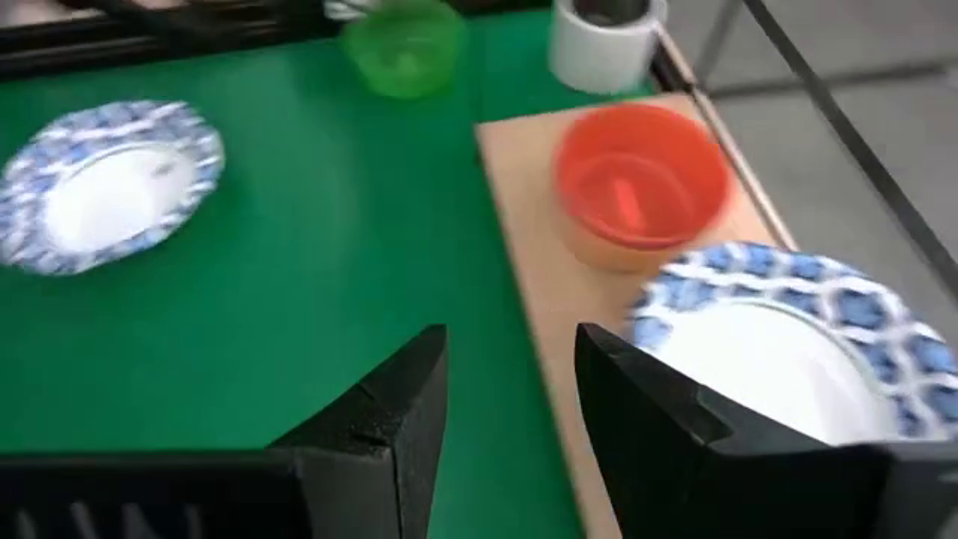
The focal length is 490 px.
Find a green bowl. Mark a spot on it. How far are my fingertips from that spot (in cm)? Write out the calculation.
Where the fingertips would meet: at (522, 354), depth ~ 10.9 cm
Green bowl: at (400, 44), depth ~ 53.5 cm
Forward = object depth - fingertip depth = 53.5 - 10.9 = 42.6 cm
Right of the fingertips ~ -9.3 cm
Down from the fingertips ~ -26.9 cm
Straight-line distance = sqrt(forward**2 + right**2 + down**2) = sqrt(42.6**2 + (-9.3)**2 + (-26.9)**2) = 51.2 cm
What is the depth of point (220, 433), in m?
0.35
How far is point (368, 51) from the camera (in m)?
0.52
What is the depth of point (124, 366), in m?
0.38
